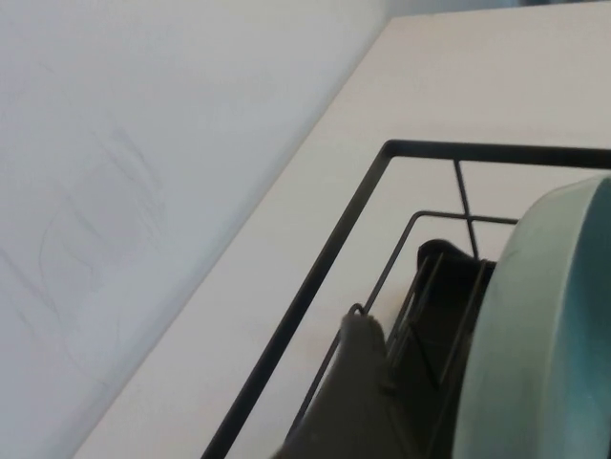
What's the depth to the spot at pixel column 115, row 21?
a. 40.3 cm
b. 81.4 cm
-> a. 40.3 cm
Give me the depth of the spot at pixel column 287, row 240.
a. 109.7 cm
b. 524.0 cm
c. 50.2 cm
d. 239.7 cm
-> c. 50.2 cm
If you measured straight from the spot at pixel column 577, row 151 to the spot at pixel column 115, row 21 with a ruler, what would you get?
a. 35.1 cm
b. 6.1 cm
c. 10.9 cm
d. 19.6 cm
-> a. 35.1 cm
